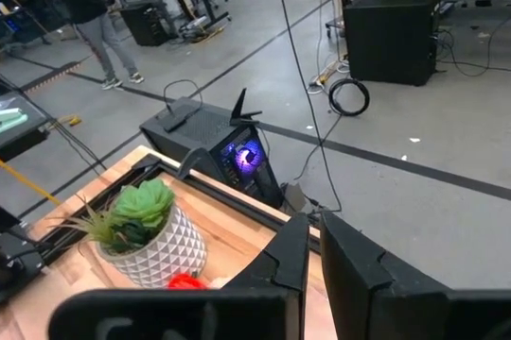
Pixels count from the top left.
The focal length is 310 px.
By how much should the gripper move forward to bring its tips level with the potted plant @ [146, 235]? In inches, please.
11.4 inches.
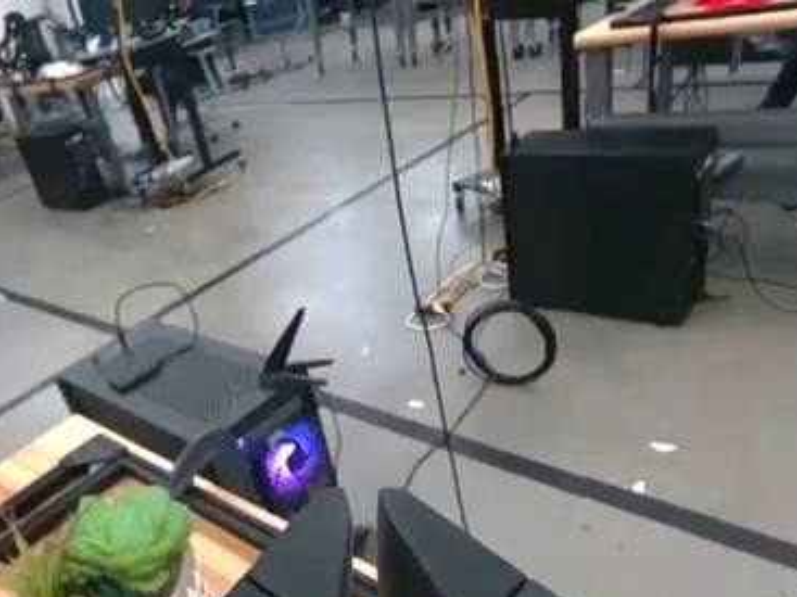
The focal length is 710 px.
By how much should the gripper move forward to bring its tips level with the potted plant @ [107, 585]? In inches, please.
11.5 inches.
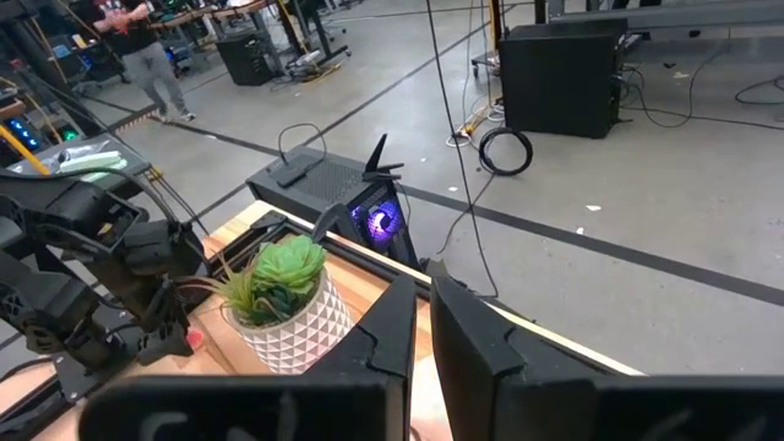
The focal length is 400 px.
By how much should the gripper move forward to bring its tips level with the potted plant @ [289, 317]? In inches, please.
11.5 inches.
